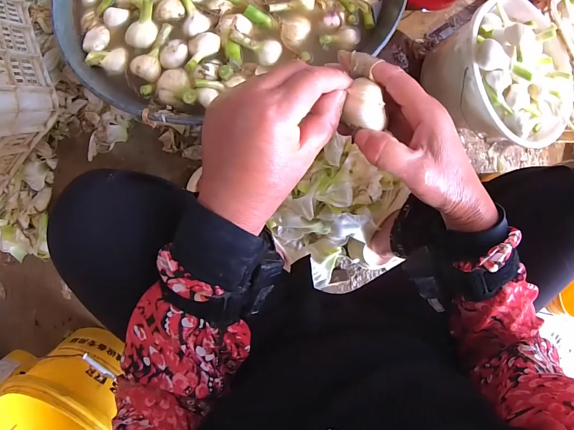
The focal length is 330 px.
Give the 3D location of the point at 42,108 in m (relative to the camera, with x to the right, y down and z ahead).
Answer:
(-0.423, -0.169, 0.429)

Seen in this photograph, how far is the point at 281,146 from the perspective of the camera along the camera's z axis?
20.2 cm

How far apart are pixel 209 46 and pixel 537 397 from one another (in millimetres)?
567

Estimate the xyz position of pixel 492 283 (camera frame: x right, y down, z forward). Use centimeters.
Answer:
(17.6, 6.2, 24.2)

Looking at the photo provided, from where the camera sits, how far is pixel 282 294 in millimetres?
378

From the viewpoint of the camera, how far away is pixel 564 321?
83.2cm

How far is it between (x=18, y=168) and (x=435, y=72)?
0.877 metres

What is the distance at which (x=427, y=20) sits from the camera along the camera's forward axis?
0.630 m

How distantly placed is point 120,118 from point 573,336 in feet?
5.189

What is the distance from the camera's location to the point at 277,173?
0.691 ft

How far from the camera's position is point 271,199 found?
22.0cm

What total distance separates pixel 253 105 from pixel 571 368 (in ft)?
5.101

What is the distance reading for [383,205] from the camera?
0.598 metres

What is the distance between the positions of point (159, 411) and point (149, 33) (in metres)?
0.505

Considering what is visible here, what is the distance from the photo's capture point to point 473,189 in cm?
23.0

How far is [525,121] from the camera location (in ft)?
1.365

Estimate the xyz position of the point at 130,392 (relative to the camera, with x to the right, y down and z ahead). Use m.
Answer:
(-0.130, 0.148, 0.222)
